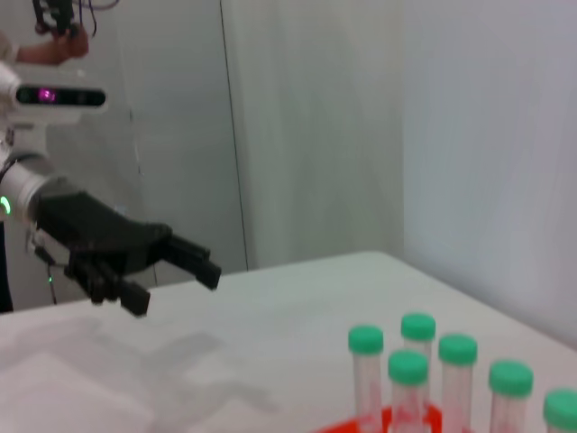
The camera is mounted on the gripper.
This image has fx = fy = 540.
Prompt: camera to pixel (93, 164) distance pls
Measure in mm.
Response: 1570 millimetres

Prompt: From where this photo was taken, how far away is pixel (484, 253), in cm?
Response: 68.6 centimetres

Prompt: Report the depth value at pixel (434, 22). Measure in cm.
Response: 69.8 centimetres

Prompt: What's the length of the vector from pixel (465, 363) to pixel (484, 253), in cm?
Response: 41.0 centimetres

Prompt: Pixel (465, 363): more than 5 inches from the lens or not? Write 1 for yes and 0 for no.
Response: 1

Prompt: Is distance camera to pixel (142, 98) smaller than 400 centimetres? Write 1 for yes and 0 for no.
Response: 1

